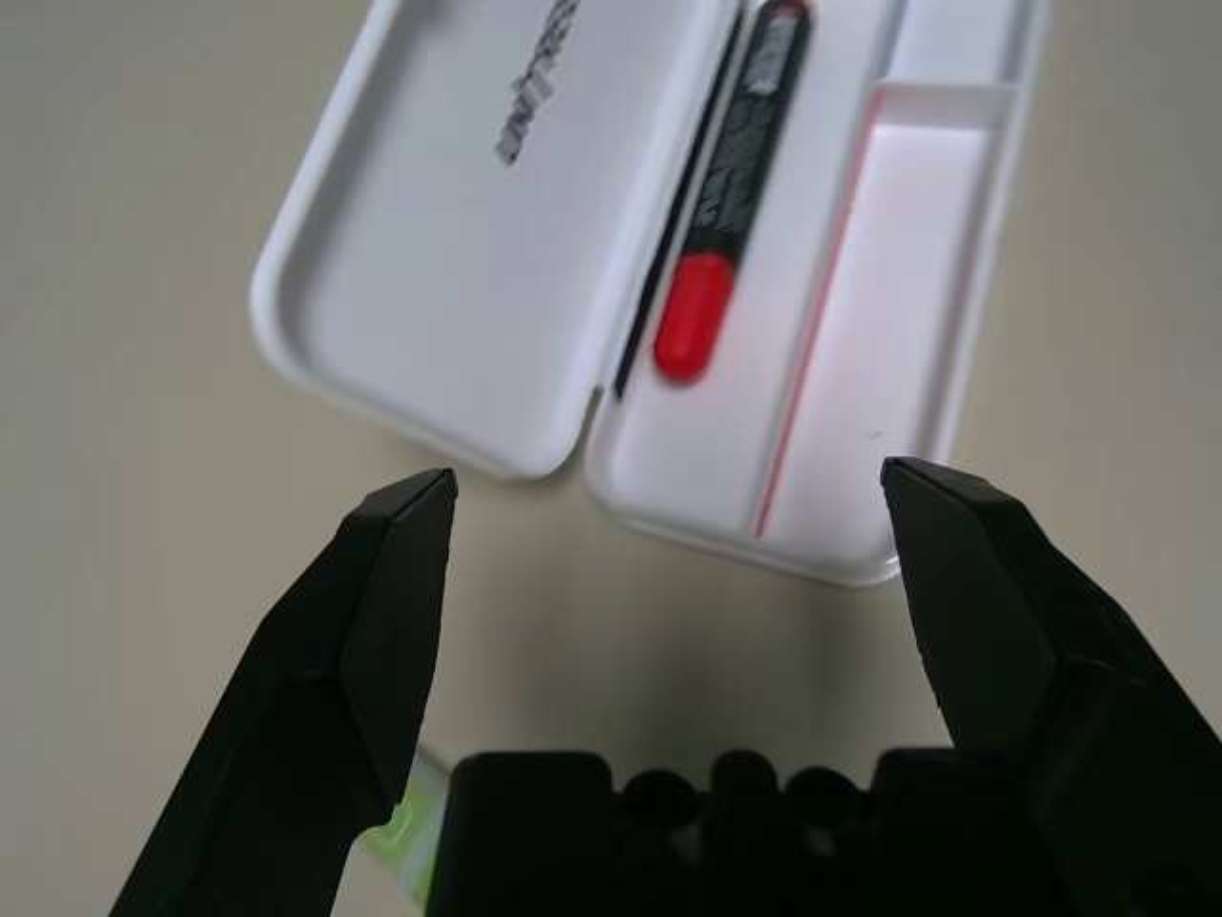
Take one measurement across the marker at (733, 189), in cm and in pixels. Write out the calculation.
Real size ~ 1.7 cm
Edges: (704, 181), (761, 198)
Apparent size = sqrt((761 - 704)**2 + (198 - 181)**2) = 59 px
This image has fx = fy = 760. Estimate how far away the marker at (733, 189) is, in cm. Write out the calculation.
Distance from the camera = focal length * real size / apparent size = 760 * 1.7 / 59 = 21.9 cm
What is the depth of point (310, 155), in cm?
15.2
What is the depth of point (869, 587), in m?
0.182
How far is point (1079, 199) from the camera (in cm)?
19.7
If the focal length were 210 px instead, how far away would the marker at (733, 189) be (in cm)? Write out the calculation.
Distance from the camera = focal length * real size / apparent size = 210 * 1.7 / 59 = 6.1 cm
